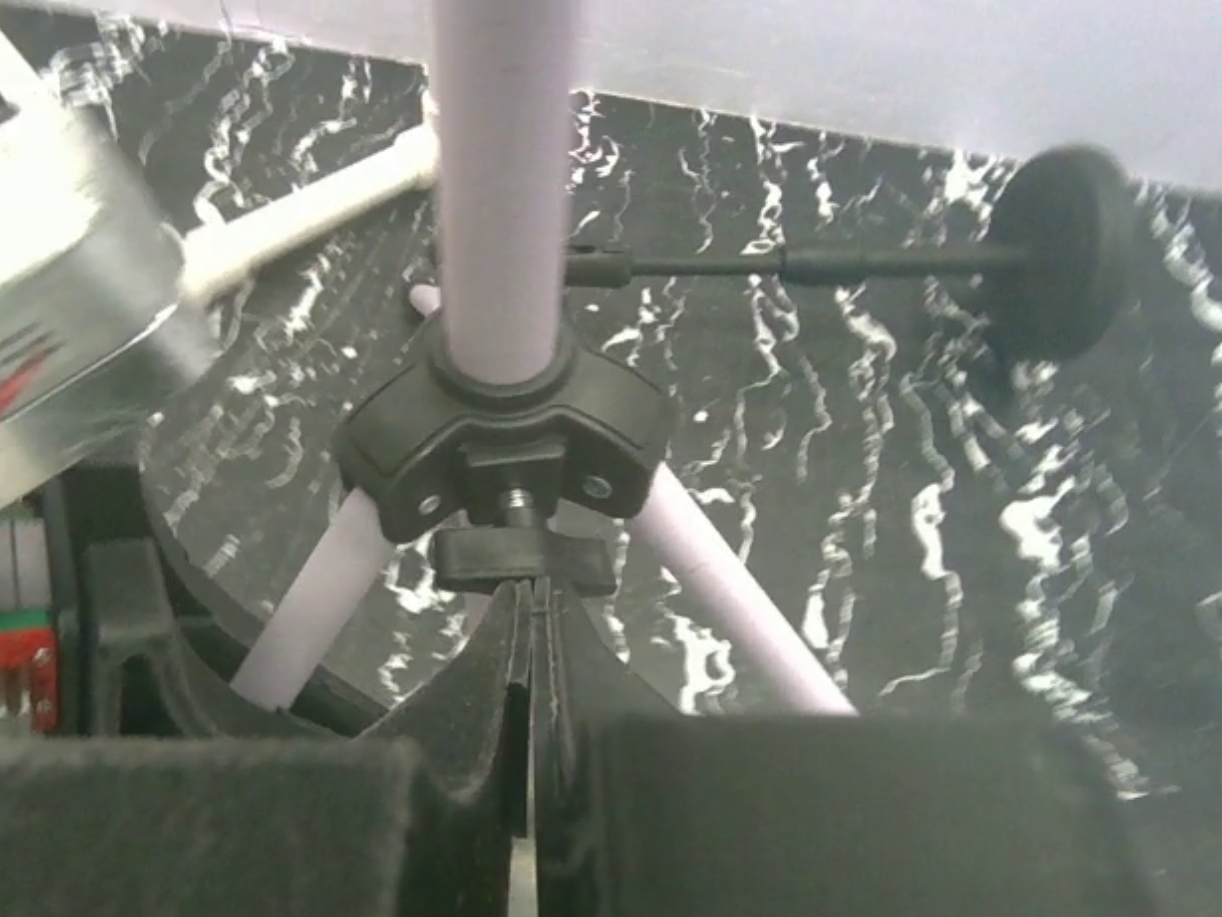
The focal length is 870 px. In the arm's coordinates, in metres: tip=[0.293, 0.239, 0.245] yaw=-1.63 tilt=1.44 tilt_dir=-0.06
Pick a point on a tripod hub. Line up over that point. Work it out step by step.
Tripod hub: at (509, 431)
Where the gripper would land: (535, 842)
Gap right in the image ~ 0.003 m
Gap up in the image ~ 0.022 m
Image right, in the arm's axes = (cos(yaw), sin(yaw)) = (cos(-1.63), sin(-1.63)) = (-0.059, -0.998)
Image up, in the arm's axes = (-sin(yaw), cos(yaw)) = (0.998, -0.059)
Move = gap right * image right + gap up * image up = 0.003 * (-0.059, -0.998) + 0.022 * (0.998, -0.059) = (0.022, -0.004) m
New position = tip + move = (0.293, 0.239) + (0.022, -0.004) = (0.315, 0.235) m
Distance to move = sqrt(0.022**2 + (-0.004)**2) = 0.022 m
Lined up before moving (within 0.02 m)? 0.022 >= 0.02, so no
